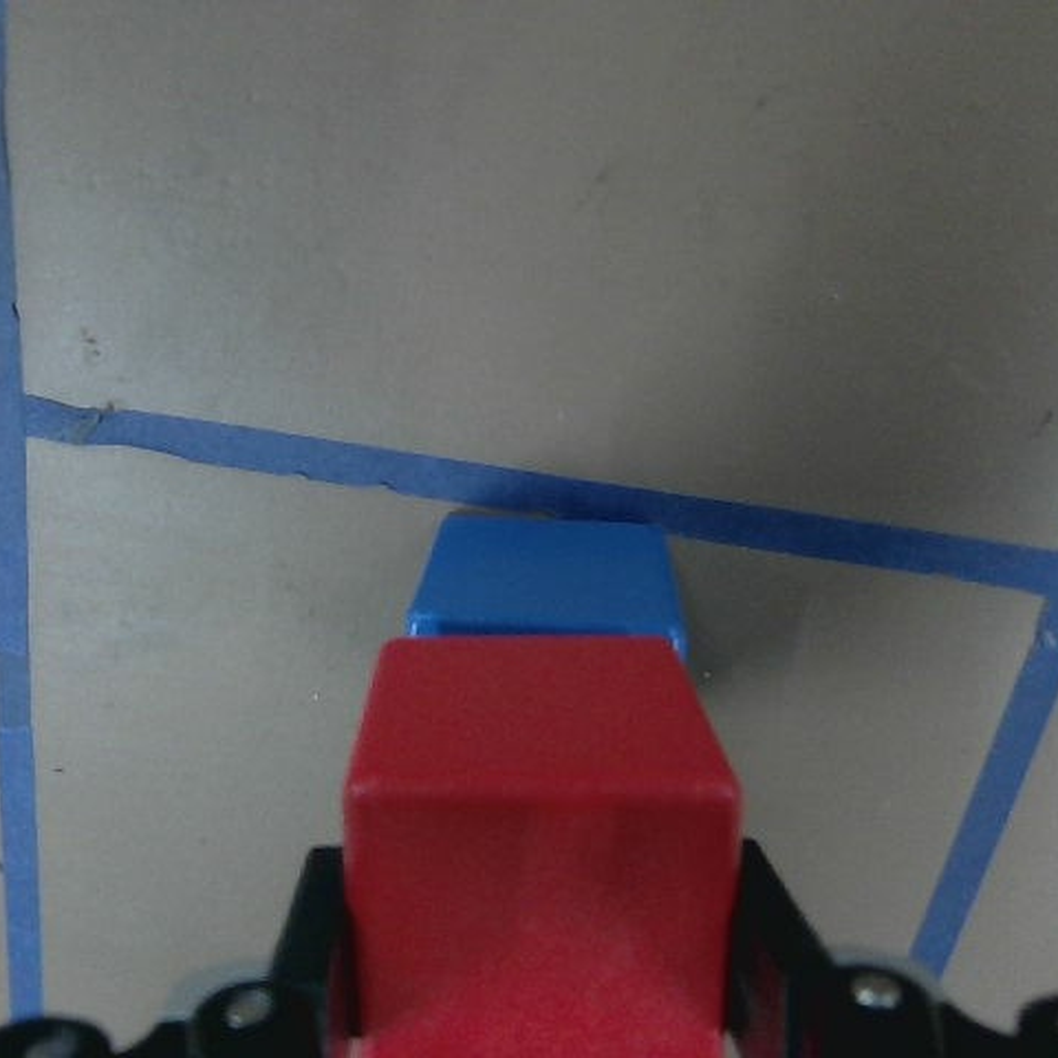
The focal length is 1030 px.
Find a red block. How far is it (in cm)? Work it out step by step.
Position in the image: (545, 787)
Opposite edges: (347, 847), (737, 847)
Size in pixels = 737 - 347 = 390 px
True size: about 5.0 cm
Distance = focal length * true size / size in pixels = 1030 * 5.0 / 390 = 13.2 cm
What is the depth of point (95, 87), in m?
0.201
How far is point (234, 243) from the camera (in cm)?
21.0
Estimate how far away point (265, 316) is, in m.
0.215
